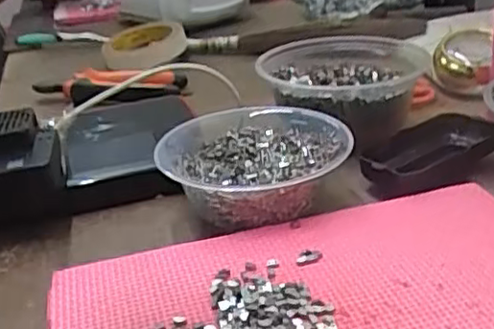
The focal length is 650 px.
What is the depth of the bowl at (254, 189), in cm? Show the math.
Edge pixels: (156, 167), (354, 138)
Physical size ≈ 13.3 cm
Size in pixels = √((354 - 156)² + (167 - 138)²) = 200 px
Depth = focal length × physical size / size in pixels = 650 × 13.3 / 200 = 43.2 cm
